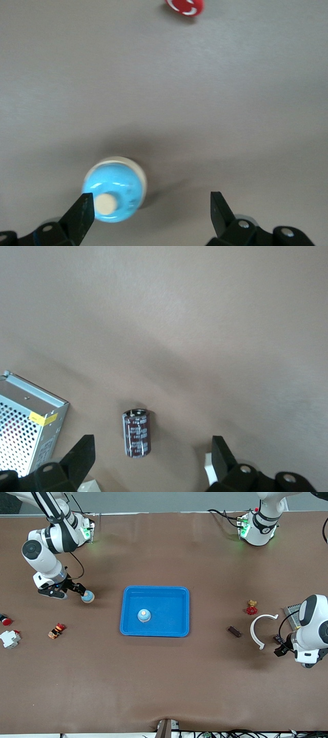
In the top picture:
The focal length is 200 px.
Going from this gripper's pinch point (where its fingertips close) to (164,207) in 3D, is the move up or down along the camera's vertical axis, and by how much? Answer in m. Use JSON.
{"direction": "down", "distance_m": 0.033}

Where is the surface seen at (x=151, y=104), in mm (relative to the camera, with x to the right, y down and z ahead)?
(-14, -20, 206)

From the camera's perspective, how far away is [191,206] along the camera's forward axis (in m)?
0.219

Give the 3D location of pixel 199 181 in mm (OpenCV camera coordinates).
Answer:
(37, 63, 215)

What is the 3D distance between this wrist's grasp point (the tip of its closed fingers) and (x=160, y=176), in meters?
0.052

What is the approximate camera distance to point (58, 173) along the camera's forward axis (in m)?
0.218

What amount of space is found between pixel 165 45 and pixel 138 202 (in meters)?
0.151

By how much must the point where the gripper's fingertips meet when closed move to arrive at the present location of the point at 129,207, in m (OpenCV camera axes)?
(-0.019, 0.010, 0.001)

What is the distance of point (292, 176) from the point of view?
212 millimetres

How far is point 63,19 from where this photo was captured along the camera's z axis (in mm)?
197

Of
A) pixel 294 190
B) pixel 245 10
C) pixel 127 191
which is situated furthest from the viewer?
pixel 294 190

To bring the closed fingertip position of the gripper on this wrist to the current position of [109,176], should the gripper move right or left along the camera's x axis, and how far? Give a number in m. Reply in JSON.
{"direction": "left", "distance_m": 0.035}

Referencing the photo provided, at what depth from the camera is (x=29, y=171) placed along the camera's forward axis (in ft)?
0.716

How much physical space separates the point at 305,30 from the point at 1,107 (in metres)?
0.322

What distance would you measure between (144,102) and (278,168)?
160mm

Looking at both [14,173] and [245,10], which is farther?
[14,173]

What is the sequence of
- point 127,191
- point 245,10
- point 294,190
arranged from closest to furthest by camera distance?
point 127,191, point 245,10, point 294,190

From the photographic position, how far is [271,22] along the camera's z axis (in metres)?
0.193

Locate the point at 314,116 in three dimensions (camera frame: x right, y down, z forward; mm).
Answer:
(155, -8, 204)

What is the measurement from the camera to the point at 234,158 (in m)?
0.211

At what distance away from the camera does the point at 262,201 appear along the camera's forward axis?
217 mm

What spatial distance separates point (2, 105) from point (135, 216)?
7.39 inches

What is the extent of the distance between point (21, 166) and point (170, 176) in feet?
0.541

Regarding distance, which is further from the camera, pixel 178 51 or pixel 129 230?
pixel 129 230

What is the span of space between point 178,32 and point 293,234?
18.3 cm

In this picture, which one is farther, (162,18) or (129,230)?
(129,230)

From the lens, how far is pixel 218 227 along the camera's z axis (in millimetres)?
124
